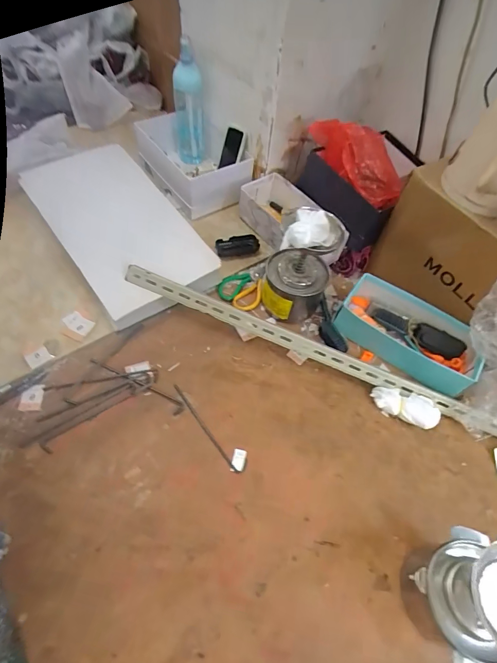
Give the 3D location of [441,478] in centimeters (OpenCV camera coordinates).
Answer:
(36.3, 27.7, 68.6)

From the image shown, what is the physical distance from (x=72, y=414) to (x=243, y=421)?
32.7cm

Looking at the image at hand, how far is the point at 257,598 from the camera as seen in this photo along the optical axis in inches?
22.42

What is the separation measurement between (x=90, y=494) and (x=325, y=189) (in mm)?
846

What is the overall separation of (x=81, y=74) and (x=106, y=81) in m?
0.075

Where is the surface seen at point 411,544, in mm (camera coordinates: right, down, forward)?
(281, 366, 626)

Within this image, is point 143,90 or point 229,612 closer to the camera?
point 229,612

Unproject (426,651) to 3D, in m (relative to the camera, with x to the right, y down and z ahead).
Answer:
(0.263, 0.472, 0.537)

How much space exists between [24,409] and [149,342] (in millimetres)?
262

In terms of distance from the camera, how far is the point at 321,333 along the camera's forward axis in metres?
0.843

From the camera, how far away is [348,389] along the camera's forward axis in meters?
0.764

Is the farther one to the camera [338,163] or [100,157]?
[100,157]

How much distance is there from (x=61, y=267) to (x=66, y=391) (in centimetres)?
32.3

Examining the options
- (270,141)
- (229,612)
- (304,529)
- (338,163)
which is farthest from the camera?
(270,141)

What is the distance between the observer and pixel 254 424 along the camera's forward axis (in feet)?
2.388

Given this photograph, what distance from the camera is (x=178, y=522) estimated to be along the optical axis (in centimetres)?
61.9

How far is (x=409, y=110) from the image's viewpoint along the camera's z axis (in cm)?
97.3

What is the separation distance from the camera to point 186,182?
0.926 meters

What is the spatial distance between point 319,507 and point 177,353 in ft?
1.355

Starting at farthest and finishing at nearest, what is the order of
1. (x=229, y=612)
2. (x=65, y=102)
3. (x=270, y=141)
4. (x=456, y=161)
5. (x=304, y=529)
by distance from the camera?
1. (x=65, y=102)
2. (x=270, y=141)
3. (x=456, y=161)
4. (x=304, y=529)
5. (x=229, y=612)

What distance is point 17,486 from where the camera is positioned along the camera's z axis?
616 mm

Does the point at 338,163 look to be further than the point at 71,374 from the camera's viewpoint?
Yes

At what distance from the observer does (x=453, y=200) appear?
69.4cm
